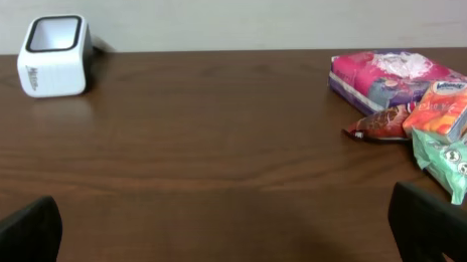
* **the teal packet along-axis distance ahead of gripper:** 18.5 cm
* **the teal packet horizontal side vs hand:** right
